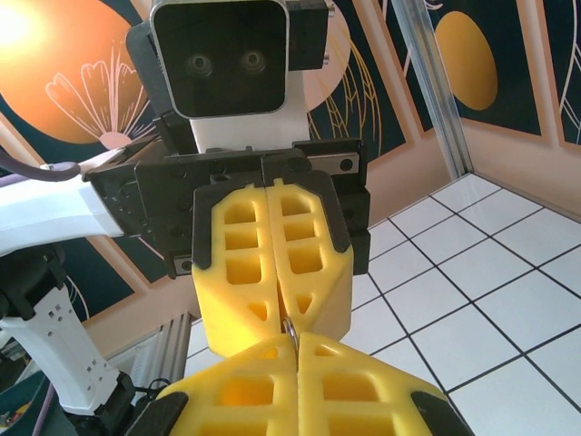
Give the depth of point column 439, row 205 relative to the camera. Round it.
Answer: 72 centimeters
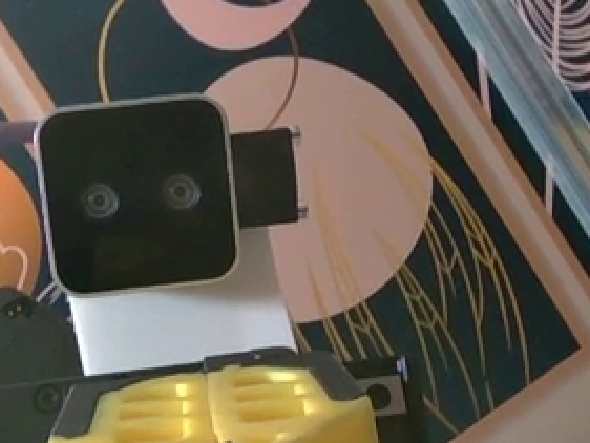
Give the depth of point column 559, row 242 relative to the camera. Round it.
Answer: 84 centimeters
